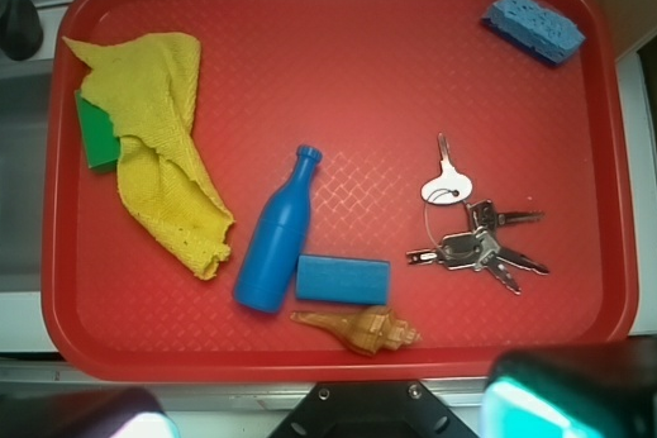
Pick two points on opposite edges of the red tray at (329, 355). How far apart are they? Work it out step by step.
Physical size ≈ 40.6 cm
Edge pixels: (47, 175), (625, 162)
Apparent size = √((625 - 47)² + (175 - 162)²) = 578 px
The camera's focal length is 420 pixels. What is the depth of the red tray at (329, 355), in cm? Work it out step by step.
Distance from the camera = focal length · physical size / apparent size = 420 · 40.6 / 578 = 29.5 cm
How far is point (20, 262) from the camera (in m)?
0.285
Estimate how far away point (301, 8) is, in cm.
30.2
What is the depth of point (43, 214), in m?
0.275
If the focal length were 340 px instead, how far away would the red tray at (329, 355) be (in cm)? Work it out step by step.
Distance from the camera = focal length · physical size / apparent size = 340 · 40.6 / 578 = 23.9 cm
